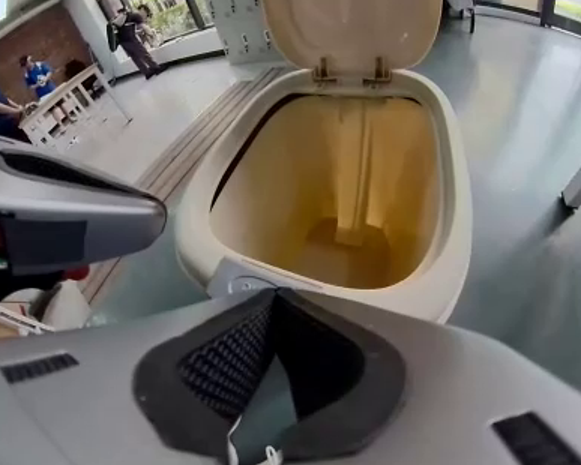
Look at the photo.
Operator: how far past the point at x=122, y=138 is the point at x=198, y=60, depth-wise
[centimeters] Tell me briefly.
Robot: About 73 cm.
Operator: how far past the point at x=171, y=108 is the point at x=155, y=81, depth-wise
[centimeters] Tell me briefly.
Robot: About 75 cm.
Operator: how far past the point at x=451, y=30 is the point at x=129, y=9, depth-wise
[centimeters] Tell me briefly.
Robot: About 89 cm.
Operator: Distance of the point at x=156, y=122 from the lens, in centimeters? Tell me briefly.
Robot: 175 cm or so.
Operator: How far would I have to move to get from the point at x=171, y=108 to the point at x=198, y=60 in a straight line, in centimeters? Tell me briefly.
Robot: approx 146 cm
